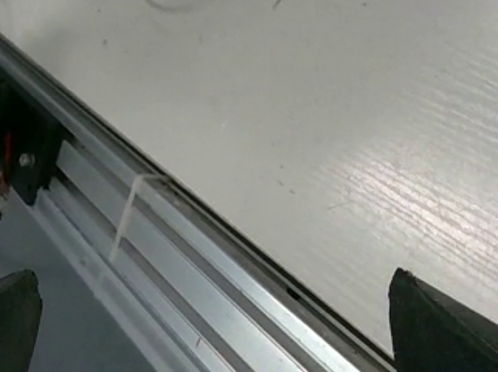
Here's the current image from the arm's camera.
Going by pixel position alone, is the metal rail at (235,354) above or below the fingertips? In the photo, the metal rail at (235,354) is below the fingertips.
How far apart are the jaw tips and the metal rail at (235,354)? The metal rail at (235,354) is 167 mm away.
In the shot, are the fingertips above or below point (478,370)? In the shot, the fingertips are above point (478,370).
